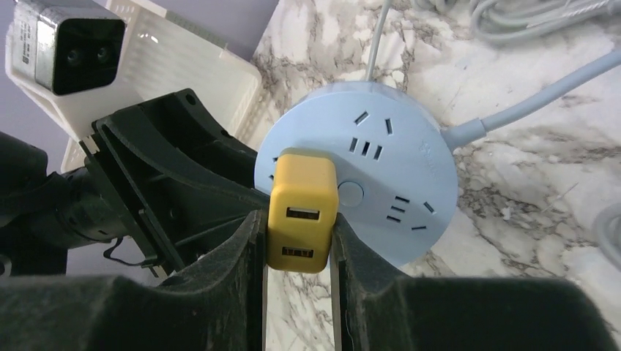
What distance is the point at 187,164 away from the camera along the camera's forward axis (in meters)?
0.172

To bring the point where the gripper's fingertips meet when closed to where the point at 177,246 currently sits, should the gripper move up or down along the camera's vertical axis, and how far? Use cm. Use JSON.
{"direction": "down", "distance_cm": 2.0}

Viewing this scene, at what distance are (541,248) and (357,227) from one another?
0.444ft

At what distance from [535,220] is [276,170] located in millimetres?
189

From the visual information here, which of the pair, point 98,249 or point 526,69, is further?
point 98,249

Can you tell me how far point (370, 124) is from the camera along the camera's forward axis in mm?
149

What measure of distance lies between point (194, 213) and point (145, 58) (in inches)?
15.36

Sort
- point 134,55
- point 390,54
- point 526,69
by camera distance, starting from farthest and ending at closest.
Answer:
point 134,55
point 390,54
point 526,69

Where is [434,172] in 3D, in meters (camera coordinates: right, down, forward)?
(0.058, -0.003, 0.152)

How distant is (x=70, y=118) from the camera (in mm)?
163

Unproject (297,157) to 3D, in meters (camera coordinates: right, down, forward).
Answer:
(-0.007, -0.009, 0.144)

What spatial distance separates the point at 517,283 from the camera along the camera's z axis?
1.33 inches

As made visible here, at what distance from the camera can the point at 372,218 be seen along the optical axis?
0.168 metres

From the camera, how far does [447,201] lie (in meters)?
0.157

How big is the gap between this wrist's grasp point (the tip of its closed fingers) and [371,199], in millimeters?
39

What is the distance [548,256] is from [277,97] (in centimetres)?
37.3

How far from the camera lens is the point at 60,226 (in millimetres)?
210

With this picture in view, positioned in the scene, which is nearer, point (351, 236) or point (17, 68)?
point (351, 236)

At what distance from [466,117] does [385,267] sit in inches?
8.65

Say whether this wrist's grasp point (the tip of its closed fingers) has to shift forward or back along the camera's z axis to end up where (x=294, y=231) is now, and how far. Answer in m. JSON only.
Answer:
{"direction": "back", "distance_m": 0.035}

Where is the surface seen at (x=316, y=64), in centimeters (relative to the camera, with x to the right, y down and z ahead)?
(0.6, -14.7, 41.4)

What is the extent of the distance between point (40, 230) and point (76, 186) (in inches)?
1.94

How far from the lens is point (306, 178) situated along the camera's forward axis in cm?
12.6

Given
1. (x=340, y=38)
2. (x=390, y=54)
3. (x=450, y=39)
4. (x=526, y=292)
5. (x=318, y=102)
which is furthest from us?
(x=340, y=38)

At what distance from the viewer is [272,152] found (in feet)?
0.544

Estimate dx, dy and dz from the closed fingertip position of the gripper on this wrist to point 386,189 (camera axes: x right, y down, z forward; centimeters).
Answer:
(4.2, -1.3, 1.0)

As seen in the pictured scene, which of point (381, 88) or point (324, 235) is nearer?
point (324, 235)
